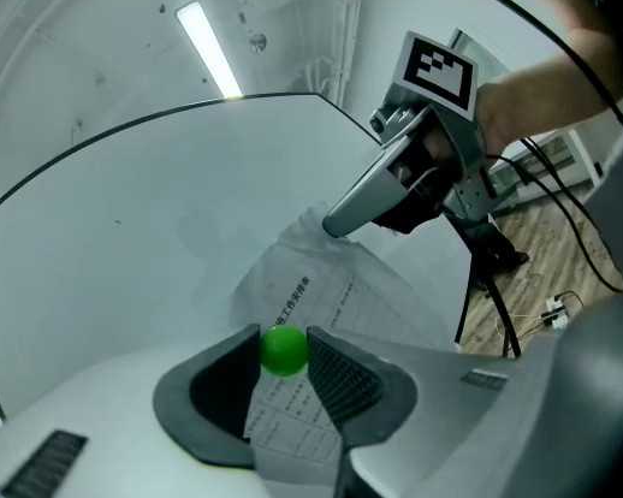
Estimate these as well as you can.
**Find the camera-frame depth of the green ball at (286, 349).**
10 centimetres

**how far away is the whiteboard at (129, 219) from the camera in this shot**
19 centimetres

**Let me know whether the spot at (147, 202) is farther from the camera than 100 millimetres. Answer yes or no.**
Yes

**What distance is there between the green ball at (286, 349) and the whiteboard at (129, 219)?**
28 centimetres

